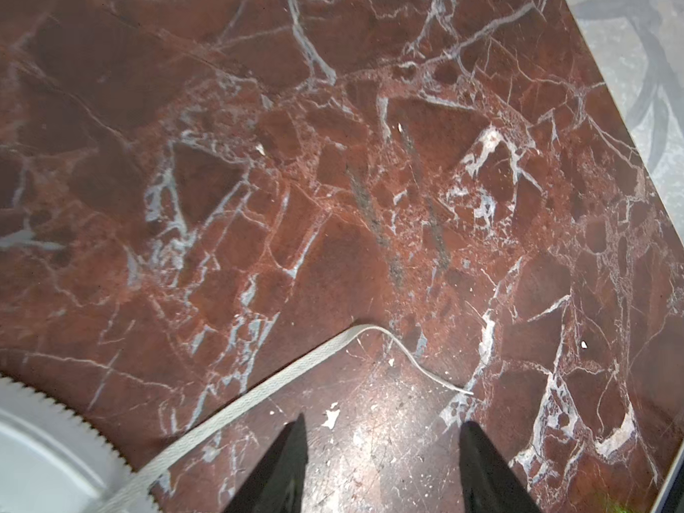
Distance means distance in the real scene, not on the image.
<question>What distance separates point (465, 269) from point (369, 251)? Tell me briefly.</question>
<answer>~83 mm</answer>
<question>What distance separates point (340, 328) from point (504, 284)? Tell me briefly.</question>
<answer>~145 mm</answer>
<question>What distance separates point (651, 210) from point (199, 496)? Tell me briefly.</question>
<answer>~476 mm</answer>
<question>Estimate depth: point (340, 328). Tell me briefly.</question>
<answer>228 mm, roughly.</answer>
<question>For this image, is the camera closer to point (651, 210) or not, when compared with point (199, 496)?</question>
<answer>No.</answer>
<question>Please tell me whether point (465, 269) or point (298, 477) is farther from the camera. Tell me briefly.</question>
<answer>Point (465, 269) is further away.</answer>
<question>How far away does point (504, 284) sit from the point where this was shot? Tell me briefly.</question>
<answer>The camera is 270 mm from point (504, 284).</answer>
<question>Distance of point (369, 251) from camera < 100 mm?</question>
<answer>No.</answer>
